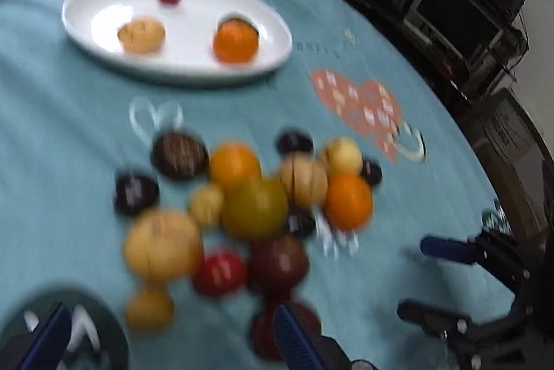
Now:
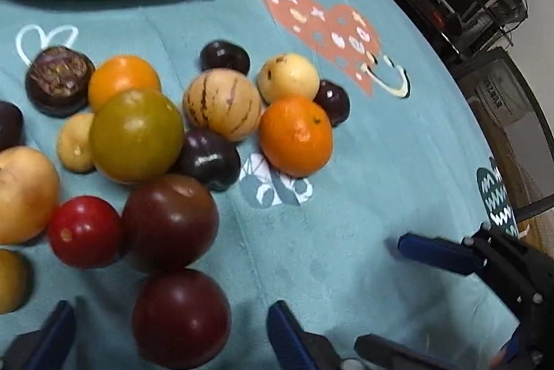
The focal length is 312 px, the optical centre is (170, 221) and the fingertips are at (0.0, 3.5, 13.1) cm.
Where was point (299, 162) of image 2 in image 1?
[352, 223]
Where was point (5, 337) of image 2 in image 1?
[151, 356]
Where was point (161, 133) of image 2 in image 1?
[280, 210]
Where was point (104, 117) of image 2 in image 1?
[242, 196]
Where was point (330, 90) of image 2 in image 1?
[369, 167]
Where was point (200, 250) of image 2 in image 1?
[298, 289]
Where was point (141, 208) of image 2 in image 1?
[267, 260]
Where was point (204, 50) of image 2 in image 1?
[280, 137]
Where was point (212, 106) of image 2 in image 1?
[299, 187]
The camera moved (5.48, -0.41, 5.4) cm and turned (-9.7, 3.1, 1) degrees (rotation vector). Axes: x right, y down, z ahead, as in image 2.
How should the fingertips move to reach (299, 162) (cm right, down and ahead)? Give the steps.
Same point in image 1: (352, 223)
Lens distortion: too large to triangulate
Depth ≈ 15.1 cm
Right of the camera ≈ 6.7 cm
Down from the camera ≈ -3.1 cm
Offset = (right, down, depth) − fingertips = (6.7, -3.1, 15.1) − (0.0, 3.5, 13.1) = (6.7, -6.6, 2.0) cm
Would closing now pinch that exact spot? no
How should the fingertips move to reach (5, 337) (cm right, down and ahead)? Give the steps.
Same point in image 1: (151, 356)
Lens distortion: too large to triangulate
Depth ≈ 11.8 cm
Right of the camera ≈ -7.4 cm
Down from the camera ≈ 5.2 cm
Offset = (right, down, depth) − fingertips = (-7.4, 5.2, 11.8) − (0.0, 3.5, 13.1) = (-7.4, 1.7, -1.3) cm
Would closing now pinch that exact spot? no
